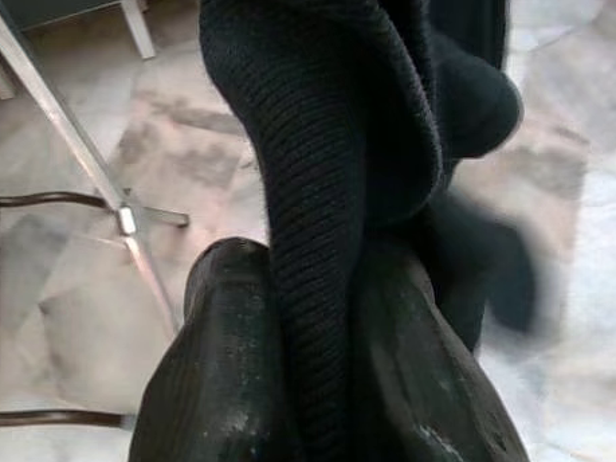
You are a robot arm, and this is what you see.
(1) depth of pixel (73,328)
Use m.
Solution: 0.941 m
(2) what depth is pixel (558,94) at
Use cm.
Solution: 116.4 cm
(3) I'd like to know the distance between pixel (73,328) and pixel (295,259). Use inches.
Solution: 38.7 in
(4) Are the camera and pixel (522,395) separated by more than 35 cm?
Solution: Yes
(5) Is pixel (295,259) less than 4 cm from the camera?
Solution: No
